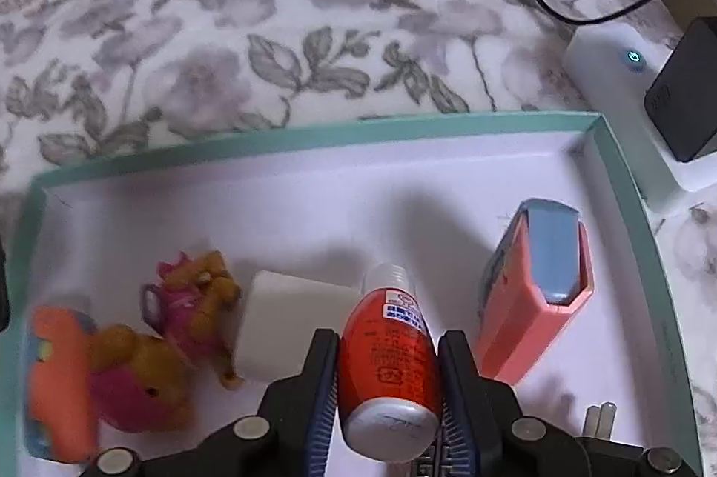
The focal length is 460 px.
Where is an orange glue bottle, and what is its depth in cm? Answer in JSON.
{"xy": [389, 378], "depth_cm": 10.1}
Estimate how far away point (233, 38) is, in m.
0.26
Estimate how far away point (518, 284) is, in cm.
12.5
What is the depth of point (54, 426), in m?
0.14
